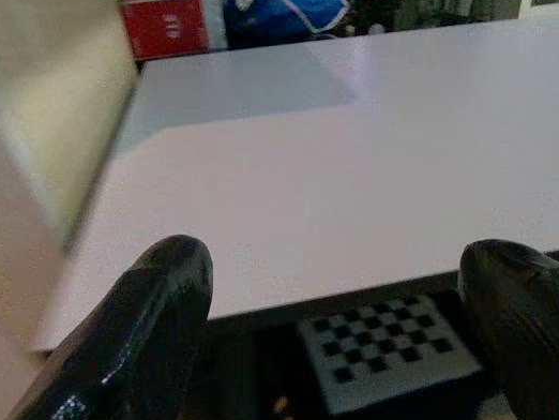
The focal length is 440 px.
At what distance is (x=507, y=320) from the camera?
0.259 ft

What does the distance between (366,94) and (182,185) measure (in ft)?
0.85

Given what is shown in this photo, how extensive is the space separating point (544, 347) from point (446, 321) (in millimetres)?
734

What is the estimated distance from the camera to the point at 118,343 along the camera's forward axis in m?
0.06

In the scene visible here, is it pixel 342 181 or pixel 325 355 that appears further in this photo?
pixel 325 355

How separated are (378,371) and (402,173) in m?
0.44

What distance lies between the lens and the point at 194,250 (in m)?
0.10

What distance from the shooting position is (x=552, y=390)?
0.07m

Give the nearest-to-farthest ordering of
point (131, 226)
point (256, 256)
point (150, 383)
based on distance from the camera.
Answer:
point (150, 383)
point (256, 256)
point (131, 226)

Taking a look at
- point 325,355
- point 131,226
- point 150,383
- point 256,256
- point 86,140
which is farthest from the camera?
point 325,355

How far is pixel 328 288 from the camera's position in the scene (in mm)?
243

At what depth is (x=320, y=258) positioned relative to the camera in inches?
10.45

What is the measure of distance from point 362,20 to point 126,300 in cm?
114.2

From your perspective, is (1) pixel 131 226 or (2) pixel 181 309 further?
(1) pixel 131 226

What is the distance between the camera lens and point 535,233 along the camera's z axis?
0.26 metres

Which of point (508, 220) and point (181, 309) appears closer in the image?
point (181, 309)

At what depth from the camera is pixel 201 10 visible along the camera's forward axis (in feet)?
2.65

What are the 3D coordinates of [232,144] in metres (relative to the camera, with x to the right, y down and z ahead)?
(-0.045, -0.064, 0.429)

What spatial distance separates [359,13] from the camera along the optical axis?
3.507 feet

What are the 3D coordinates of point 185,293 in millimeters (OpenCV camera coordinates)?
(-18, 16, 84)

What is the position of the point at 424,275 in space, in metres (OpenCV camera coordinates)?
(0.085, 0.038, 0.248)

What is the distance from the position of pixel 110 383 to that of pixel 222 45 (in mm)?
860

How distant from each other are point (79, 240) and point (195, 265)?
24.4 centimetres
